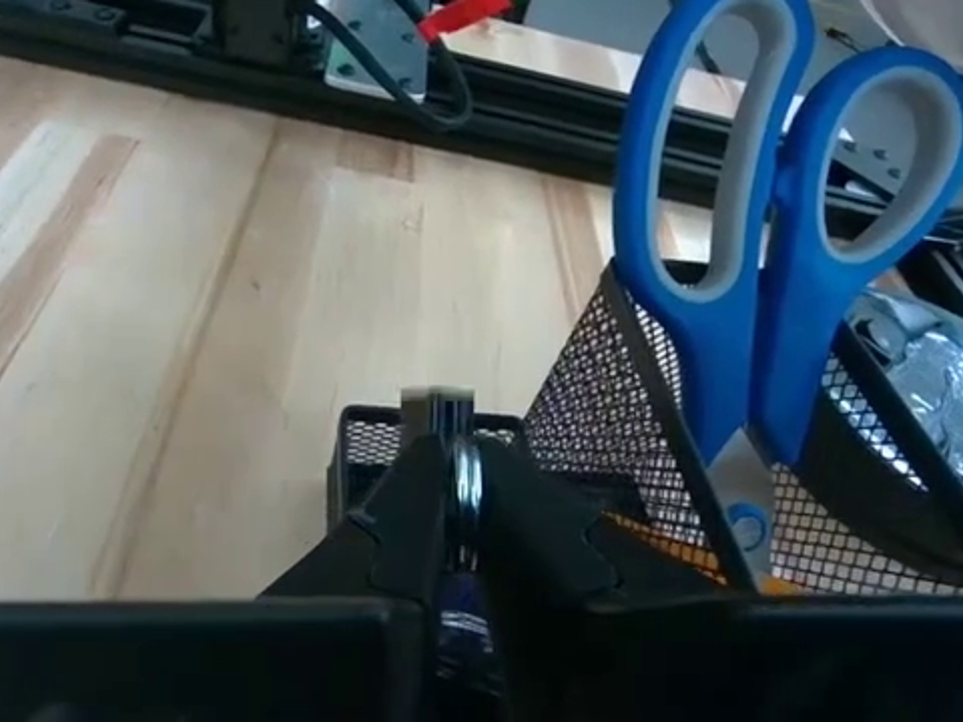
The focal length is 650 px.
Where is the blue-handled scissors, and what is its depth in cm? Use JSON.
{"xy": [751, 321], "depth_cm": 13.5}
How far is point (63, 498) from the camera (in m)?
0.18
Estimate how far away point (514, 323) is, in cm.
26.6
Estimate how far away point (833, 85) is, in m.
0.13
